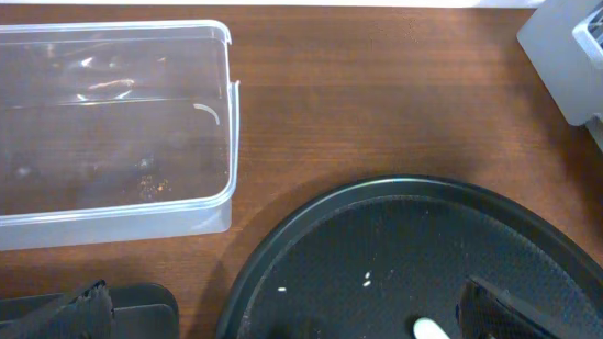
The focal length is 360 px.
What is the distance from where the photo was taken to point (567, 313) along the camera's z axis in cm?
32.4

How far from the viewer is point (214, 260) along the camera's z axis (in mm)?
321

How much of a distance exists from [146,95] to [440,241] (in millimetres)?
347

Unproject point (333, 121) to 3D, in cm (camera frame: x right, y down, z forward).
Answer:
(3.6, -5.5, 41.0)

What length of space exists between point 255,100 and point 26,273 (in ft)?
0.92

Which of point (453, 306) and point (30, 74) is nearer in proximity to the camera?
point (453, 306)

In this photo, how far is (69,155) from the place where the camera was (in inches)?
14.10

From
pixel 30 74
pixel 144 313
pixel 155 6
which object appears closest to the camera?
pixel 144 313

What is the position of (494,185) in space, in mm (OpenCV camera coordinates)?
(205, 18, 386)

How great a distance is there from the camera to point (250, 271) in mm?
301

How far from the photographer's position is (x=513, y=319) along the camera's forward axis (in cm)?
7.4

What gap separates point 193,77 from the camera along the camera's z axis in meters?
0.38

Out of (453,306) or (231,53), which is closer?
(453,306)

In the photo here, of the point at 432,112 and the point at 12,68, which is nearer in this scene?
the point at 12,68

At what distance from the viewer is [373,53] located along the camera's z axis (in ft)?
1.54

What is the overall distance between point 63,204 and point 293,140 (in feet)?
0.78

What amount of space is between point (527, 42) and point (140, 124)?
0.51m

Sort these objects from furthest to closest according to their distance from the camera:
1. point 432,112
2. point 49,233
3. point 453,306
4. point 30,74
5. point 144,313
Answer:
point 432,112, point 30,74, point 453,306, point 144,313, point 49,233

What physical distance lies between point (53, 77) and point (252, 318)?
31.3cm

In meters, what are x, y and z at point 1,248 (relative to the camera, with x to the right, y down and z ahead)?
(-0.264, 0.070, 0.300)

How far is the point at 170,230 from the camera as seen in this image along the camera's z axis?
30.4 centimetres

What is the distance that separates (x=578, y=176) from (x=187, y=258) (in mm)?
423

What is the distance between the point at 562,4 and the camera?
1.420ft
